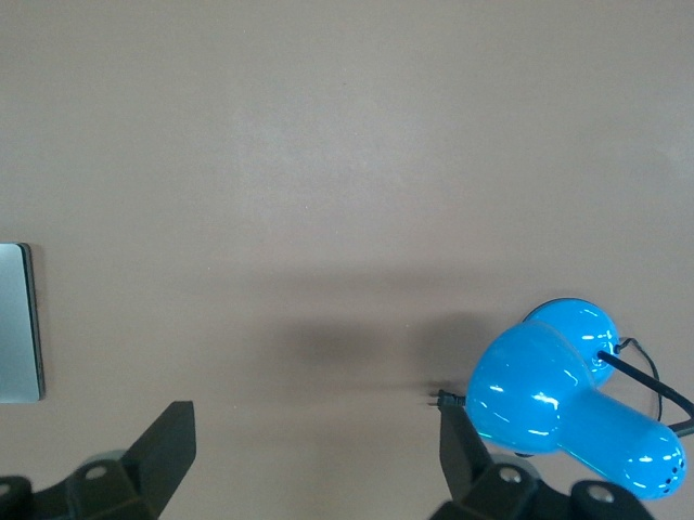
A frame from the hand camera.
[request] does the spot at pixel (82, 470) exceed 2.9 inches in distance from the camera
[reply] Yes.
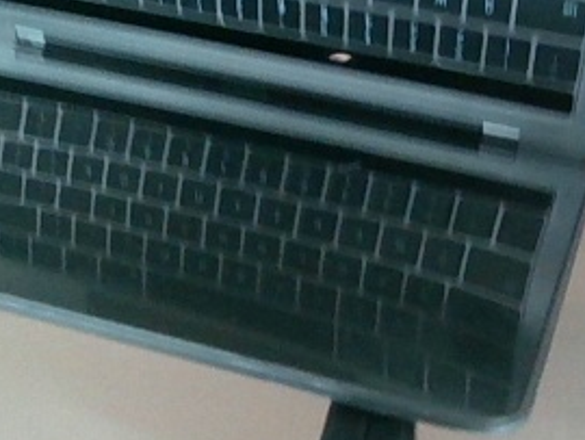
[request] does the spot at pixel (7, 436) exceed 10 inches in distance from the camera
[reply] Yes.
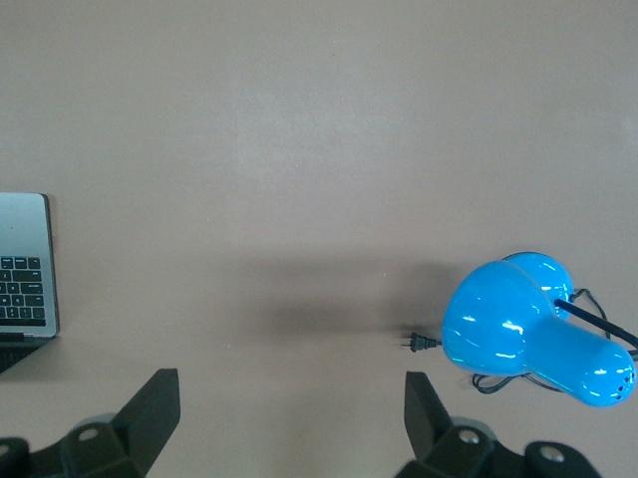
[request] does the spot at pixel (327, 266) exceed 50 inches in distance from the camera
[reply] No.
